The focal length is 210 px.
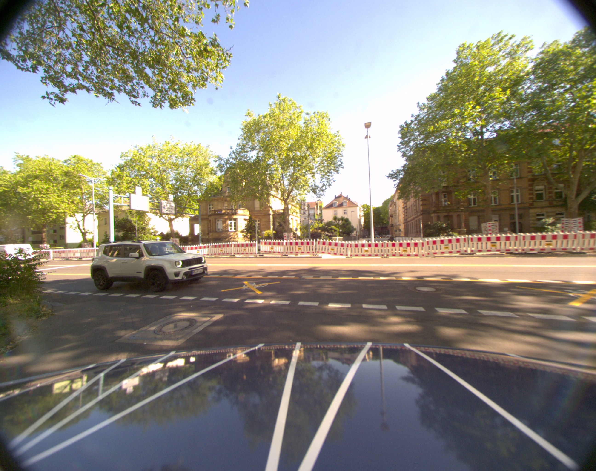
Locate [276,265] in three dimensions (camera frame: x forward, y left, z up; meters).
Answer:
(12.14, 1.30, -1.60)

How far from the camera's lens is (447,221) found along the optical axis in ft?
103

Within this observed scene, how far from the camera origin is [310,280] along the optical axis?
26.2ft

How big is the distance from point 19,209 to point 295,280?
69.4m

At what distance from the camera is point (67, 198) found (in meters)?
34.6

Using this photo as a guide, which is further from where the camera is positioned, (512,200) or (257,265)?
(512,200)

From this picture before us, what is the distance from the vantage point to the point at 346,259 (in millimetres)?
13298

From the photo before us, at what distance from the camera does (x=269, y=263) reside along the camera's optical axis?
1278 centimetres

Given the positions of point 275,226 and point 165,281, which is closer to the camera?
point 165,281

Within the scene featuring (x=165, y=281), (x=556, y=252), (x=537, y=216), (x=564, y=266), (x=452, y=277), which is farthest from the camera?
(x=537, y=216)

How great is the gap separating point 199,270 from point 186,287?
103 cm

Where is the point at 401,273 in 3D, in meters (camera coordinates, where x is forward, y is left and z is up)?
(8.34, -4.06, -1.43)

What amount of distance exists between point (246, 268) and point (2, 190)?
54648 mm

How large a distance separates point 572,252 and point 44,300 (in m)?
20.8

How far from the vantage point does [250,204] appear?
41699 mm

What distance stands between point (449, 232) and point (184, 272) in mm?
36160

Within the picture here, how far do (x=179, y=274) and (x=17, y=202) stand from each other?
57.4 metres

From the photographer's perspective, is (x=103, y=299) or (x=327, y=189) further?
(x=327, y=189)

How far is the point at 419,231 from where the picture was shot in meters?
34.7

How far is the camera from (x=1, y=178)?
124 ft

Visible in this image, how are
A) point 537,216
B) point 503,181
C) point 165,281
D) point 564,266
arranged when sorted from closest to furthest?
point 165,281
point 564,266
point 503,181
point 537,216

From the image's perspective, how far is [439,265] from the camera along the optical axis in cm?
992

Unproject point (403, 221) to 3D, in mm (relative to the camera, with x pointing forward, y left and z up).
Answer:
(55170, -27518, 4248)
